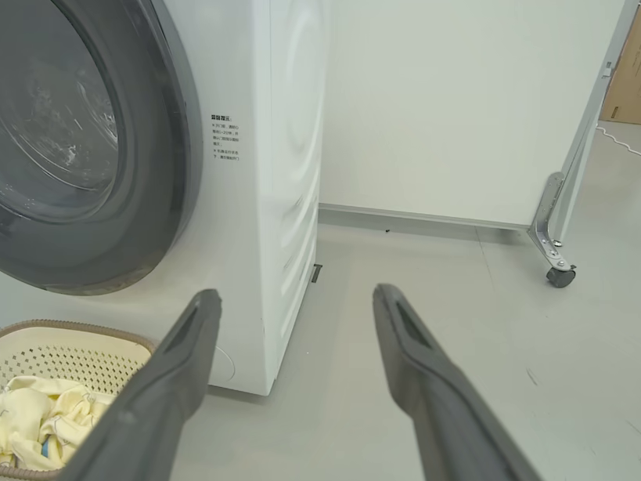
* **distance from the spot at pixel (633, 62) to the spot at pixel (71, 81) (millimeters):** 3058
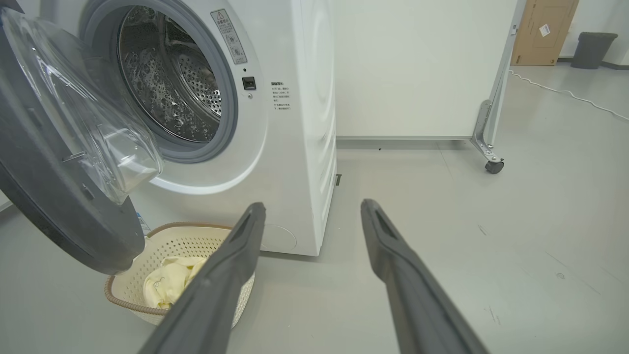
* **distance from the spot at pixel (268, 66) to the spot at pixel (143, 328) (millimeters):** 643
